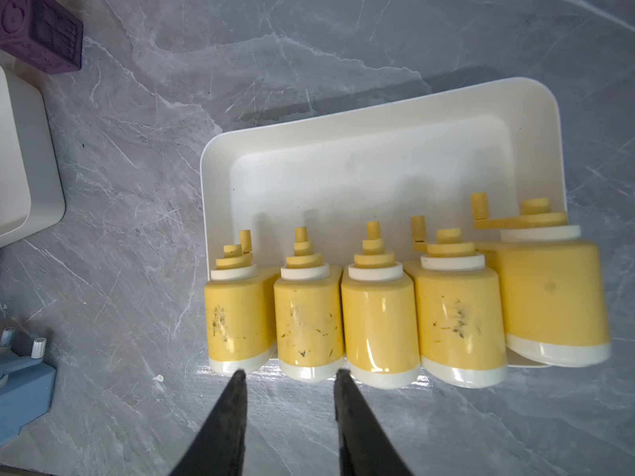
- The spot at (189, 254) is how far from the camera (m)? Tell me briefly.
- Looking through the camera, the spot at (189, 254) is about 0.281 metres away.
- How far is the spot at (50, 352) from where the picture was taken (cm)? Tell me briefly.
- The depth of the spot at (50, 352) is 31.1 centimetres.
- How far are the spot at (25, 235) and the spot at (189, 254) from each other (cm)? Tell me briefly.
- The real-world distance between the spot at (25, 235) and the spot at (189, 254) is approximately 23.7 centimetres.
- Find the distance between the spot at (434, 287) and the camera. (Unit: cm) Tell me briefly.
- Measured from the camera, the spot at (434, 287) is 16.7 centimetres away.
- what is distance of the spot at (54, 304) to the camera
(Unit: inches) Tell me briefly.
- The estimated depth of the spot at (54, 304) from the camera is 12.2 inches.
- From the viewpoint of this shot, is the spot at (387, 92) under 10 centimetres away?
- No
